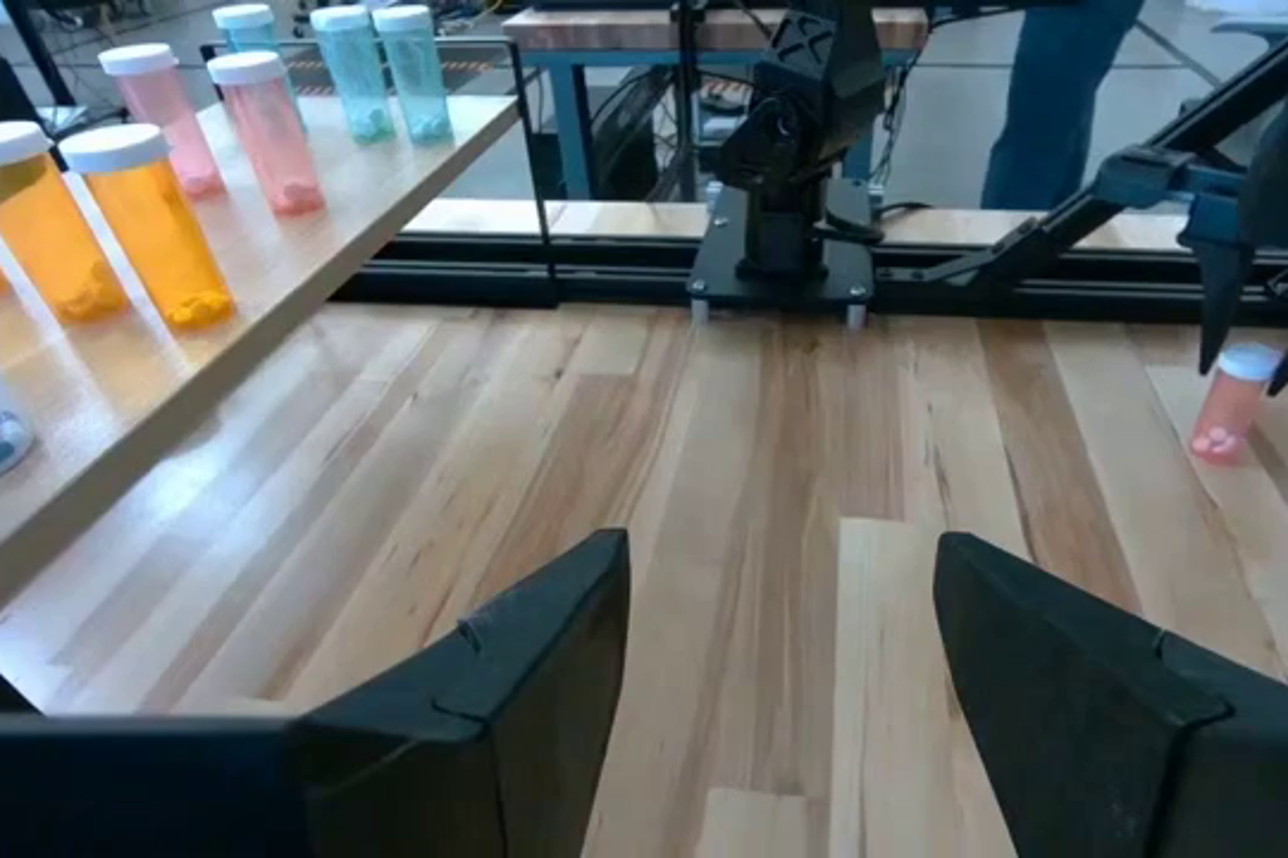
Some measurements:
Operator: On the horizontal interval spanning the centers of the cap at pixel (x=3, y=144) and the pink bottle at pixel (x=249, y=75), which end, right or left, is the cap at pixel (x=3, y=144) at?
Robot: Left
Operator: Asked which side of the cap at pixel (x=3, y=144) the pink bottle at pixel (x=249, y=75) is on, which answer would be a lie, right or left?
Robot: Left
